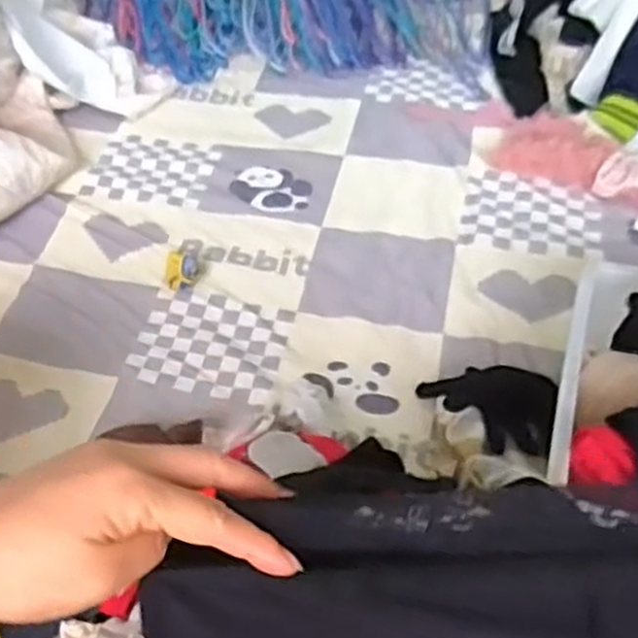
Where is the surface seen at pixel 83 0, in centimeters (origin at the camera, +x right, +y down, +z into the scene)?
(-46.6, -60.9, 158.0)

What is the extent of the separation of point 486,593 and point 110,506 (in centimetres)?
15.7

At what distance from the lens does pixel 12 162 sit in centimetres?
110.8

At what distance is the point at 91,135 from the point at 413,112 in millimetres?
524

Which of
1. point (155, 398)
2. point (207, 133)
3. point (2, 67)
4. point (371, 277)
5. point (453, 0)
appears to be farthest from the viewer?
point (453, 0)

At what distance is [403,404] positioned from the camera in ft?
3.053

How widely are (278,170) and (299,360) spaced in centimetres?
39.2

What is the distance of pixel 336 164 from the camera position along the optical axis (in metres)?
1.262

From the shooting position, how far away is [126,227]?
1.129 metres

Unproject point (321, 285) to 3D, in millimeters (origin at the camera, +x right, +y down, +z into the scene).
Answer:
(-1, -40, 1065)

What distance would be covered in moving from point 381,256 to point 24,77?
2.106 ft

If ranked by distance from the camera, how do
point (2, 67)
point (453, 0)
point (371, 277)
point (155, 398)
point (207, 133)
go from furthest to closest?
1. point (453, 0)
2. point (207, 133)
3. point (2, 67)
4. point (371, 277)
5. point (155, 398)

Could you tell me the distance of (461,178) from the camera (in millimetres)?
1250

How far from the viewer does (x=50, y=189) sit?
1172 mm

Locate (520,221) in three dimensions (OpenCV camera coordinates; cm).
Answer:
(26.9, -12.5, 117.6)

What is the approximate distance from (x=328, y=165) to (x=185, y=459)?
3.228ft

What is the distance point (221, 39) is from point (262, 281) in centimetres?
61.5

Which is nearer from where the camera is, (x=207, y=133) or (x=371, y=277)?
(x=371, y=277)

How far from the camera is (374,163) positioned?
4.158 feet

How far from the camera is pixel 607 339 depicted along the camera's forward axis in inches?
35.57

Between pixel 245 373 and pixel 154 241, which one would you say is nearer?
pixel 245 373

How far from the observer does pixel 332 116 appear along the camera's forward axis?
4.499 feet

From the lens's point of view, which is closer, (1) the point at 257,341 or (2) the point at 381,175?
(1) the point at 257,341
